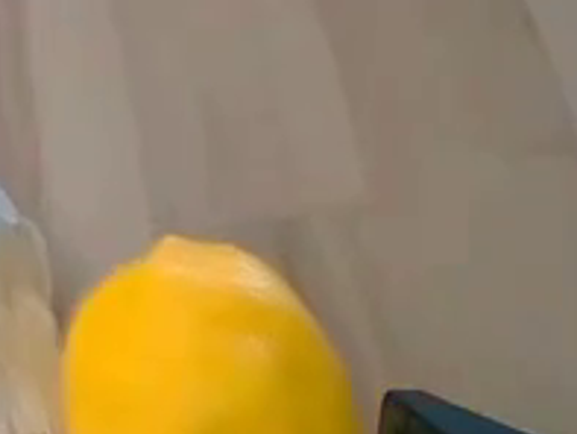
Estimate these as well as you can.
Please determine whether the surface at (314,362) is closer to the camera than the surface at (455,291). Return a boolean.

True

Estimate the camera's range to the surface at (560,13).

9.4 inches

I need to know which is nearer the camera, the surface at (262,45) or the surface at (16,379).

The surface at (16,379)

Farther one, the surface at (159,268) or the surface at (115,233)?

The surface at (115,233)

